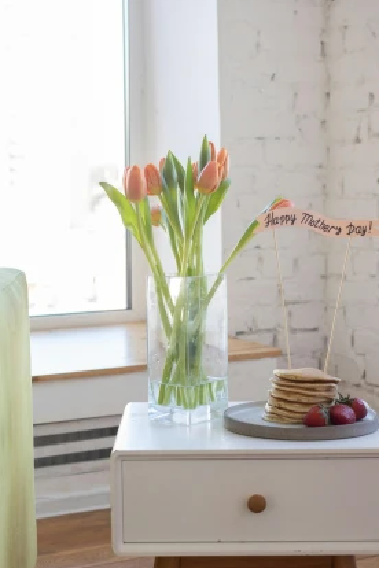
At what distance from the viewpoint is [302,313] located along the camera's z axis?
12.0 ft

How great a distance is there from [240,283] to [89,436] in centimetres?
77

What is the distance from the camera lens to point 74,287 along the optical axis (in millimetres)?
3731

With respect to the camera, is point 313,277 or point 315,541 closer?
point 315,541

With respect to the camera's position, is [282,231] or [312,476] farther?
[282,231]

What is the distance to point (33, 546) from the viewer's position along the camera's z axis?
6.82 ft

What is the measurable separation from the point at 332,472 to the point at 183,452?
0.21 metres

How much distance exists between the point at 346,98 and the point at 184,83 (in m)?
0.50

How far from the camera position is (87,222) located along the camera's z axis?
12.2 ft

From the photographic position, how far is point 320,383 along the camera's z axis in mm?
1662

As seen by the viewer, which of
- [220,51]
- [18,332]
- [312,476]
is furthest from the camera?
[220,51]

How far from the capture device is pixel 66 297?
12.2 feet

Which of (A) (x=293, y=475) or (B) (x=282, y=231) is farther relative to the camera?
(B) (x=282, y=231)

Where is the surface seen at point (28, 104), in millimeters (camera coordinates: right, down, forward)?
(-508, -563, 3636)

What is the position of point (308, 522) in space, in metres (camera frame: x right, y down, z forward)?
(0.16, 0.33, 1.58)

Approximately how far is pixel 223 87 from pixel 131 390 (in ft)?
3.22

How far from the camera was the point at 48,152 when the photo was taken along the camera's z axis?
12.1 feet

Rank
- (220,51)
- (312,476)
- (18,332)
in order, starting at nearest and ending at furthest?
1. (312,476)
2. (18,332)
3. (220,51)

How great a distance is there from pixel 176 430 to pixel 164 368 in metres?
0.11

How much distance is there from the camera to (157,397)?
1756 millimetres

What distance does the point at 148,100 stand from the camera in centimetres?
380

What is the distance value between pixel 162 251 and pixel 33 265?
42 cm

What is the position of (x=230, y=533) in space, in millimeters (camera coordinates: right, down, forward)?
(56, 345, 1577)
